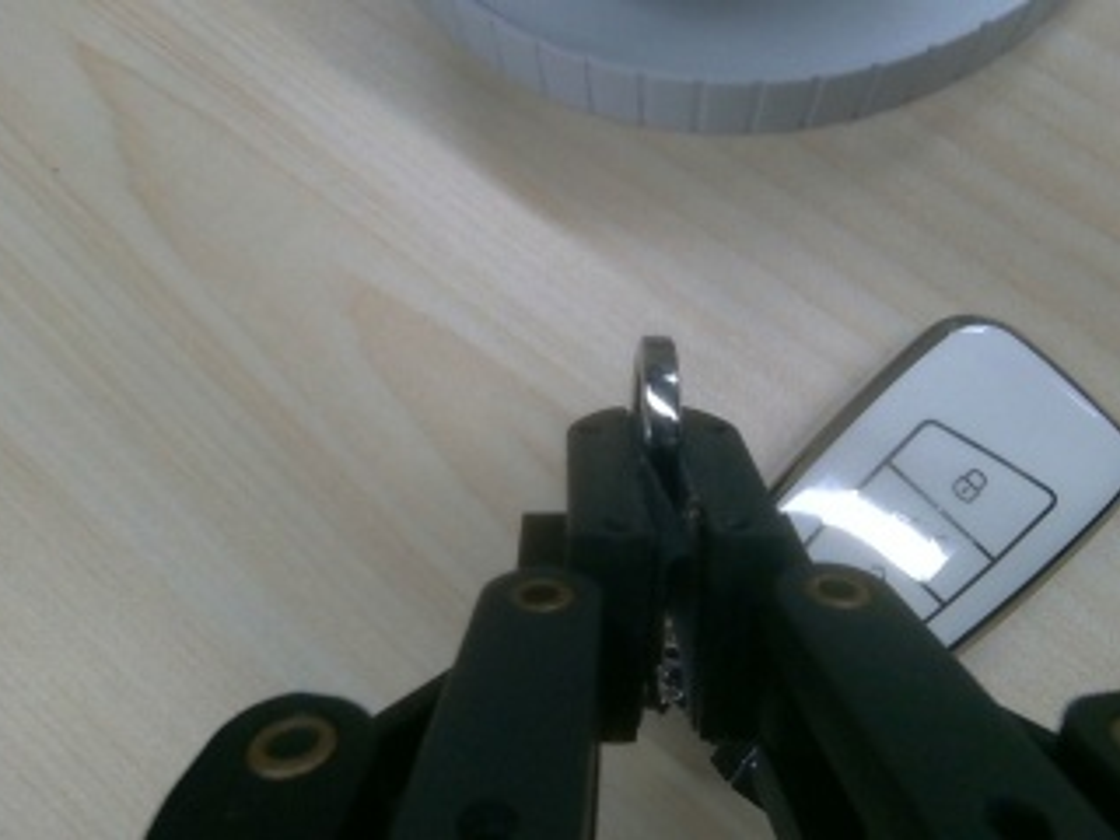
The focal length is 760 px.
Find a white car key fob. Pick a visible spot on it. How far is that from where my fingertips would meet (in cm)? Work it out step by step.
Where the fingertips would meet: at (636, 464), depth ≈ 11.2 cm
White car key fob: at (971, 467), depth ≈ 13.6 cm
Ahead = object depth - fingertip depth = 13.6 - 11.2 = 2.4 cm
Right of the fingertips ≈ 6.2 cm
Down from the fingertips ≈ 0.2 cm
Straight-line distance = √(ahead² + right² + down²) = √(2.4² + 6.2² + 0.2²) = 6.7 cm
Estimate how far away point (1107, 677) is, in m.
0.131
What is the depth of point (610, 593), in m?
0.078
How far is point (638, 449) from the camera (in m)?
0.100
